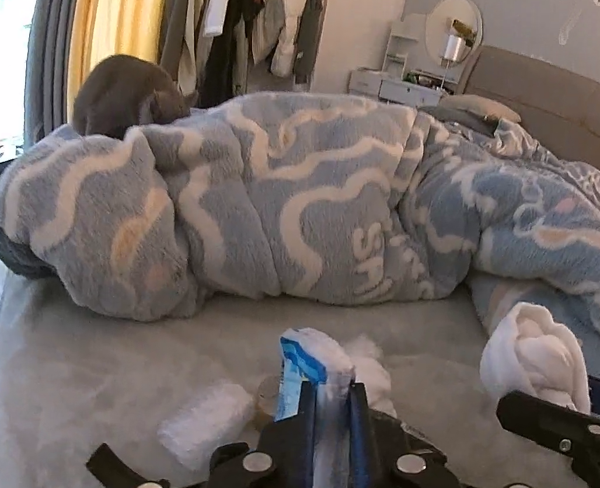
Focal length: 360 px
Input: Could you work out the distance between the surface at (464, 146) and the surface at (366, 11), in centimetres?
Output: 218.6 centimetres.
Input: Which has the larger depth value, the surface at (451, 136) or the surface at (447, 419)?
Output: The surface at (451, 136).
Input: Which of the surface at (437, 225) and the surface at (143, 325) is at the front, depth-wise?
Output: The surface at (143, 325).
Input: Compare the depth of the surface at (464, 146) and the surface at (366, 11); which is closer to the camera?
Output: The surface at (464, 146).
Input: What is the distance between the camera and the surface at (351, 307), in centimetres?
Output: 36.4 centimetres.
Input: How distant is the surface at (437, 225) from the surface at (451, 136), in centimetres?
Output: 20.4 centimetres.
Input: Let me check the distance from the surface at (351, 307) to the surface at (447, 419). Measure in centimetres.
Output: 15.6 centimetres.
